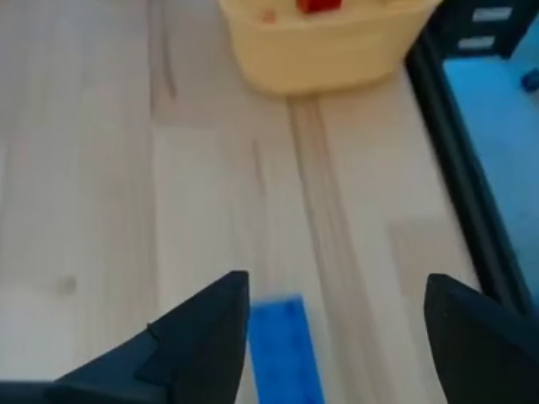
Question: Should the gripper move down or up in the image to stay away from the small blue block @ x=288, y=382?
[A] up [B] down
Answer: A

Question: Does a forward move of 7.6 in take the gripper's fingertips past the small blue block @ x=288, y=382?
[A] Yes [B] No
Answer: A

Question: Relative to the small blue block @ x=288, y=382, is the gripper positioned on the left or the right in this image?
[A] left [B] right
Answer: B

